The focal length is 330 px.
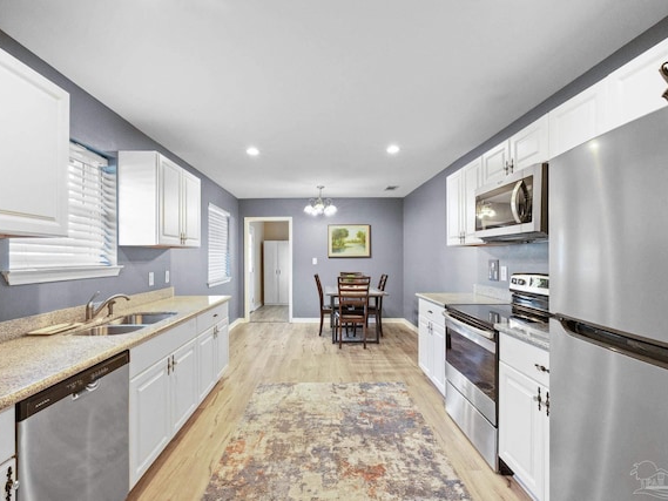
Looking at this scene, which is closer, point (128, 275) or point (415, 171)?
point (128, 275)

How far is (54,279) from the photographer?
1.89 m

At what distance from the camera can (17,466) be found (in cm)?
102

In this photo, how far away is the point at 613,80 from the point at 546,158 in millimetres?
579

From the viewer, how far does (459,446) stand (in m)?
2.30

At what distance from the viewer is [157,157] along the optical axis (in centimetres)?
253

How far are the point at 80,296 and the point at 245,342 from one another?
2.99m

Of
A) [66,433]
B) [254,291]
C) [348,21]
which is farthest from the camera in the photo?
[254,291]

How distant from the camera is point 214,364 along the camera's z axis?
297 centimetres

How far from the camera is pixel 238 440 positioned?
2297mm

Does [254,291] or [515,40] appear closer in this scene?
[515,40]

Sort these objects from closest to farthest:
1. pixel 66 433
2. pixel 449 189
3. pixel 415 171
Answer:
pixel 66 433 < pixel 449 189 < pixel 415 171

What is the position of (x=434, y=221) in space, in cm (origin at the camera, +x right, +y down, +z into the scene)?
(144, -42, 480)

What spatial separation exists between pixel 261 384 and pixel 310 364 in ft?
2.55

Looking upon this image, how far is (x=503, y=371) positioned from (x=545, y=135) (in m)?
1.43

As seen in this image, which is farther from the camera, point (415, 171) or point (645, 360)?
point (415, 171)

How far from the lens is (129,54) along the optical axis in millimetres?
1781

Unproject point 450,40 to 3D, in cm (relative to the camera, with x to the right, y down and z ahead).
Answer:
(60, -109, 174)

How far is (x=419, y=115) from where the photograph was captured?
8.78 feet

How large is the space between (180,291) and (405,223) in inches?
162

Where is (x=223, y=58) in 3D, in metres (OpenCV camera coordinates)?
(-0.63, -1.09, 1.84)

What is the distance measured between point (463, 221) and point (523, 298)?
1086 millimetres

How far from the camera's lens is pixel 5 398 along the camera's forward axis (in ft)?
3.15
